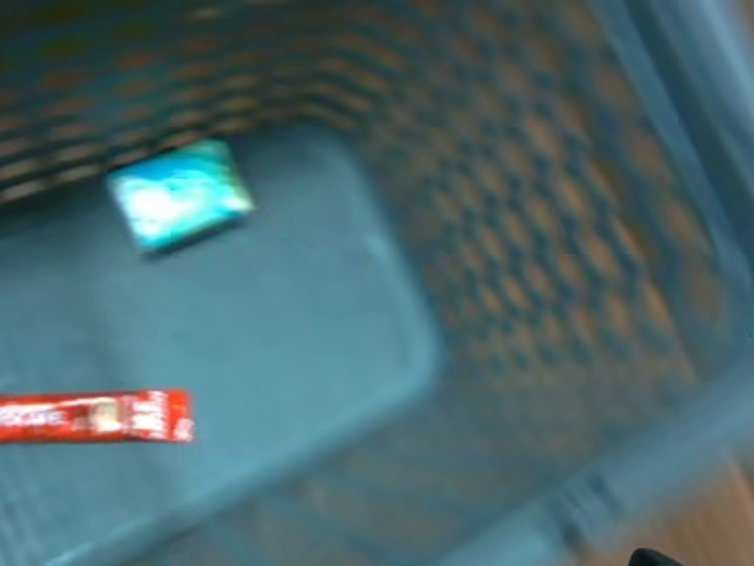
> If this photo were mirrored by mistake, on which side of the teal packet at (177, 193) would the red bar-shaped wrapper appear, left or right?
right
> Suppose a bug flipped the camera feed horizontally. Would the teal packet at (177, 193) then show up to the right or left of the red bar-shaped wrapper?
left
> If objects in the photo were listed from top to bottom, which of the red bar-shaped wrapper or the teal packet at (177, 193) would come later?
the red bar-shaped wrapper
